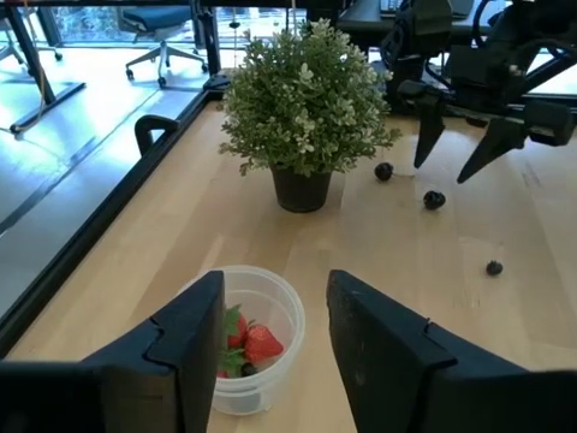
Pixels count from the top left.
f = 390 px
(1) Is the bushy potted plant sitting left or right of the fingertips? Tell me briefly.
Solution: Confirmed: right.
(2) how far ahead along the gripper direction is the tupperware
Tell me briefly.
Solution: 18.2 centimeters more.
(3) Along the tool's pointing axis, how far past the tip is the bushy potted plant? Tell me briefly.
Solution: That'd be 30.1 centimeters.
